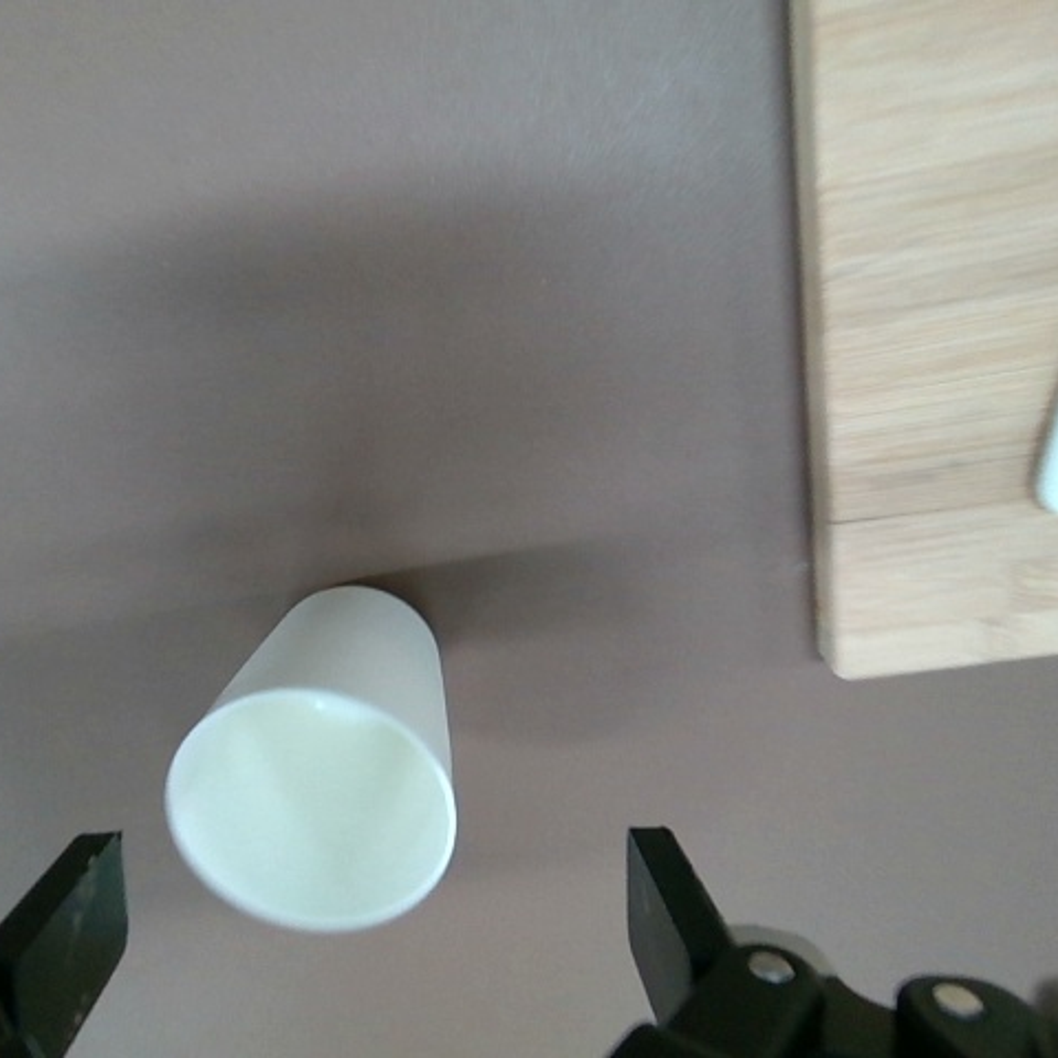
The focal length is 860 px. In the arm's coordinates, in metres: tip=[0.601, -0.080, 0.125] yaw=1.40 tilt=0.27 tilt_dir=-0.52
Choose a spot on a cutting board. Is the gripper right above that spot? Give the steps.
Cutting board: at (959, 142)
Going straight down, the gripper lands at: (405, 698)
Offset right in the image: about 0.135 m
Offset up in the image: about 0.129 m
Image right, in the arm's axes = (cos(yaw), sin(yaw)) = (cos(1.40), sin(1.40)) = (0.170, 0.985)
Image up, in the arm's axes = (-sin(yaw), cos(yaw)) = (-0.985, 0.170)
Move = offset right * image right + offset up * image up = 0.135 * (0.170, 0.985) + 0.129 * (-0.985, 0.170) = (-0.104, 0.155) m
Goal = tip + move = (0.601, -0.080) + (-0.104, 0.155) = (0.497, 0.075) m
Distance to move = sqrt((-0.104)^2 + 0.155^2) = 0.187 m
Lined up (within 0.02 m)? 0.187 >= 0.02, so no
